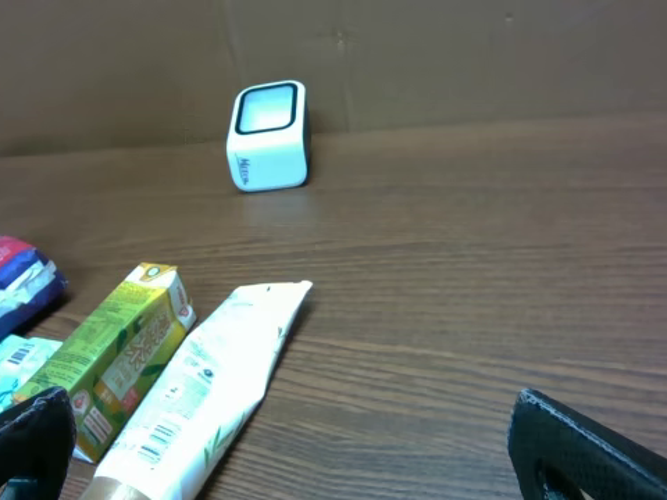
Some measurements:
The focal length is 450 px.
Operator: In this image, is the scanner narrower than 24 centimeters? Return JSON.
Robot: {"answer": true}
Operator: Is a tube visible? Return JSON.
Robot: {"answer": true}
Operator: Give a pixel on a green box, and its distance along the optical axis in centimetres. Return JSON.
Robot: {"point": [120, 353], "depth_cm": 29.7}
